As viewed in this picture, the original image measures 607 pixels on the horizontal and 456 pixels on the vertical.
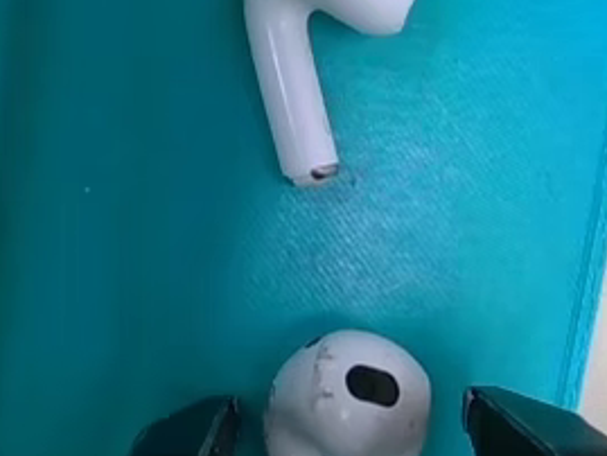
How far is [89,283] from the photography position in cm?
10.1

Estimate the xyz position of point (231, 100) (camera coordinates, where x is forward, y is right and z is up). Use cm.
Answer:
(10.7, -0.9, 1.5)

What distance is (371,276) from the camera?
11.1cm

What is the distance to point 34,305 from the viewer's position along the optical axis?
9.6cm

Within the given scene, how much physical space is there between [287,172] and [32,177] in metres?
0.029

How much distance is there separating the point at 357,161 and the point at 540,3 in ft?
0.102

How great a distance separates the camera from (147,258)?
4.19 inches

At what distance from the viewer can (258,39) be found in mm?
101

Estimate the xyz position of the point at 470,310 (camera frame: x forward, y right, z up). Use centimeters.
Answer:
(11.5, 2.2, -1.1)

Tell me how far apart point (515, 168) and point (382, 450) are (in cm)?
4.0

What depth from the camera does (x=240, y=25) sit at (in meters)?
0.106

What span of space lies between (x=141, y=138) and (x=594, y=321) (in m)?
0.067

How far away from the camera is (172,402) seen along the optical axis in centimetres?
10.7

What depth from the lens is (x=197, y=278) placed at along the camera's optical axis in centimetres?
10.8

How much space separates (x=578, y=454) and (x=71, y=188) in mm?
60

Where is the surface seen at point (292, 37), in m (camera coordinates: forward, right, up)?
(0.101, -0.001, 0.021)

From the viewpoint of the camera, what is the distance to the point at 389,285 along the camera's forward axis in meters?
0.112
